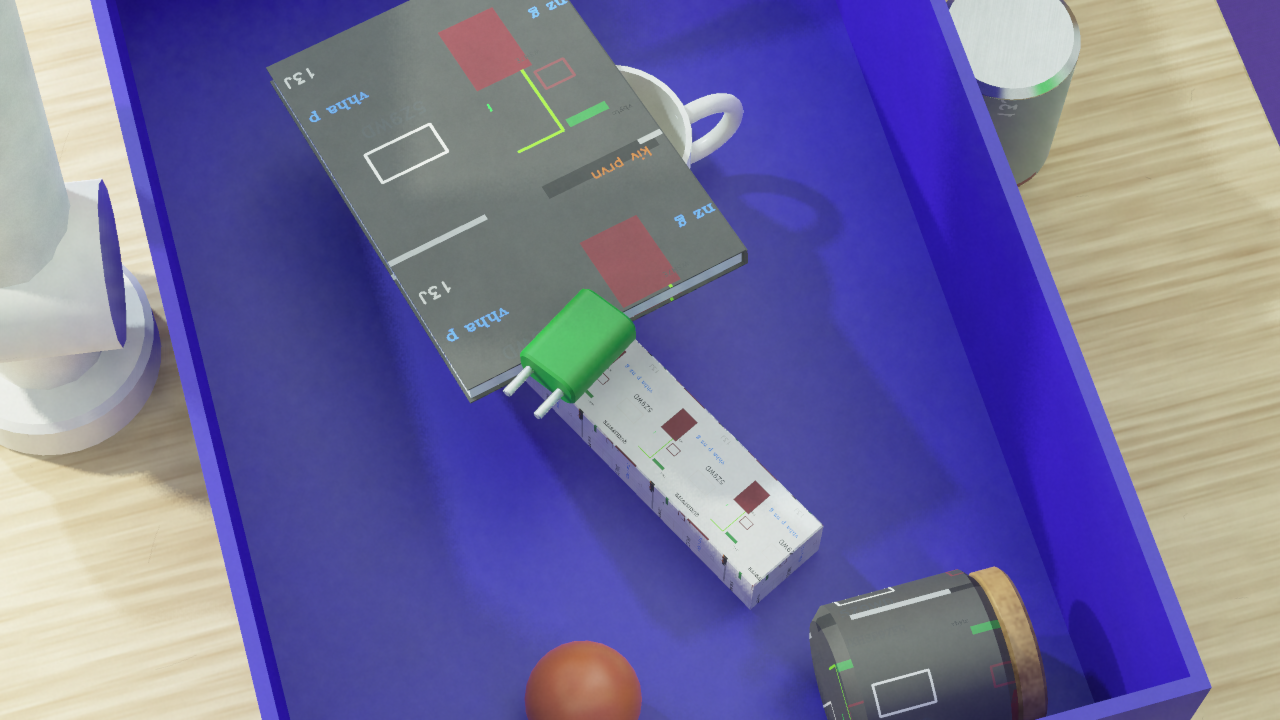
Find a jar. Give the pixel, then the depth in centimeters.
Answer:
(930, 652), 128.6 centimeters

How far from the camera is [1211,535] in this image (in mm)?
1409

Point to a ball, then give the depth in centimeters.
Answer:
[583,685], 130.9 centimeters

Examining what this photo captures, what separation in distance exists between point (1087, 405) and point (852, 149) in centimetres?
29.3

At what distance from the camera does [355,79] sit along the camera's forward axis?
1414 mm

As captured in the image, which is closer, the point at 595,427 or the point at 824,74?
the point at 595,427

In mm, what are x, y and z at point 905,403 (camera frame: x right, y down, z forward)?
(138, 23, 1434)

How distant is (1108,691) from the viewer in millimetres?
1337

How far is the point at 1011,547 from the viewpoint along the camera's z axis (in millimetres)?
1401

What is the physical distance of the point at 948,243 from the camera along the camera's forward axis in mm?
1424

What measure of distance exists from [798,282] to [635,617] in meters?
0.207

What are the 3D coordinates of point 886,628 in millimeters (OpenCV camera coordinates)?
(116, 126, 1293)

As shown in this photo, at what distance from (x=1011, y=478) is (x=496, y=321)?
28.5cm

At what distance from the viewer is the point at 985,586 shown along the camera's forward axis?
131.2 cm

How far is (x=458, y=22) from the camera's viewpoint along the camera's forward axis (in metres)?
1.429

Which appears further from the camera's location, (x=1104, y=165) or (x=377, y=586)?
(x=1104, y=165)

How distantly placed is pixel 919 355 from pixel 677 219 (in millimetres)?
169

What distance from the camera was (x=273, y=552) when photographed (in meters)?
1.394
